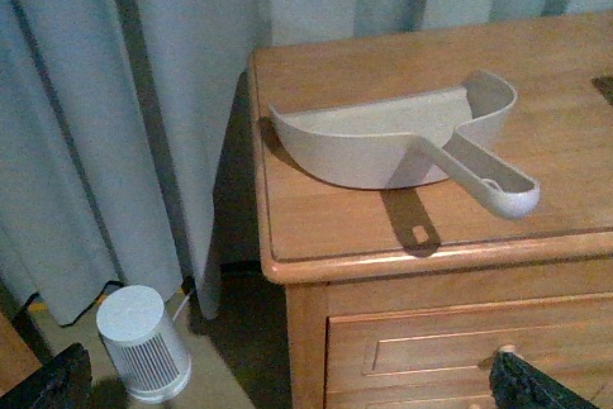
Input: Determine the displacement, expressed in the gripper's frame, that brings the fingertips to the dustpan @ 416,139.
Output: right: 4.9 inches, down: 1.8 inches, forward: 12.1 inches
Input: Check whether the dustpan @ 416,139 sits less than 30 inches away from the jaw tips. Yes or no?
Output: yes
